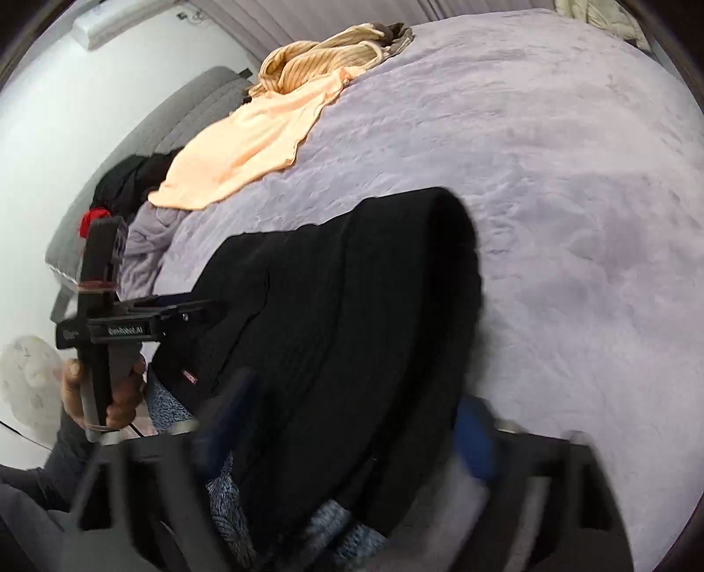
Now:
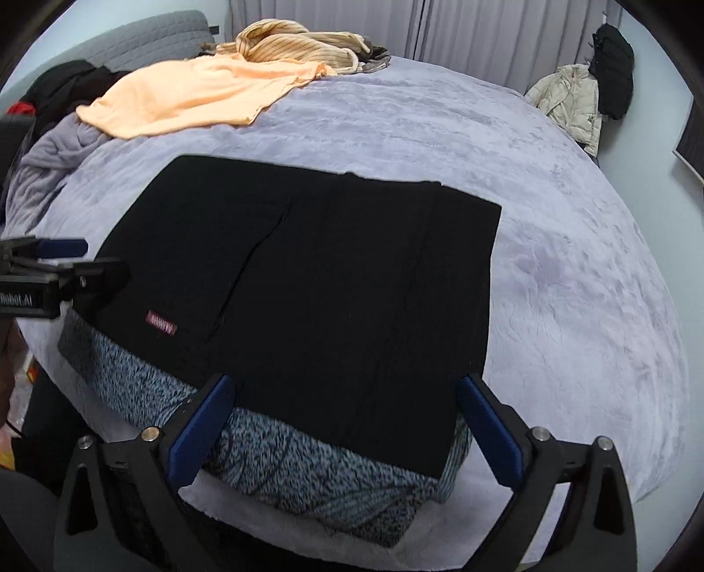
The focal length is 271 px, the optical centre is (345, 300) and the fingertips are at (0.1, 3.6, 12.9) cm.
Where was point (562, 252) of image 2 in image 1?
[643, 204]
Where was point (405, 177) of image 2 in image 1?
[432, 169]
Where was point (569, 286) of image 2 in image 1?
[658, 259]
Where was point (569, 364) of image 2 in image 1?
[646, 399]
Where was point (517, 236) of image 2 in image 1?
[574, 202]
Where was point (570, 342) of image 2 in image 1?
[654, 360]
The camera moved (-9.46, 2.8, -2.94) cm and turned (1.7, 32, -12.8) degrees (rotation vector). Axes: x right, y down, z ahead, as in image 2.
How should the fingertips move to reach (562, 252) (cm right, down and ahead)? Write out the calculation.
In image 1: (643, 204)
Lens distortion: too large to triangulate
Depth by eye ≈ 21.7 cm
Right of the camera ≈ 23.3 cm
Down from the camera ≈ -5.1 cm
From the fingertips = (right, down, depth) - fingertips = (23.3, -5.1, 21.7) - (0.1, 3.6, 12.9) = (23.2, -8.7, 8.8) cm
Between the fingers? no
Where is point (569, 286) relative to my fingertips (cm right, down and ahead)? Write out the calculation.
In image 1: (658, 259)
Lens distortion: too large to triangulate
Depth by eye ≈ 19.4 cm
Right of the camera ≈ 21.6 cm
Down from the camera ≈ -1.3 cm
From the fingertips = (right, down, depth) - fingertips = (21.6, -1.3, 19.4) - (0.1, 3.6, 12.9) = (21.5, -4.9, 6.5) cm
Between the fingers? no
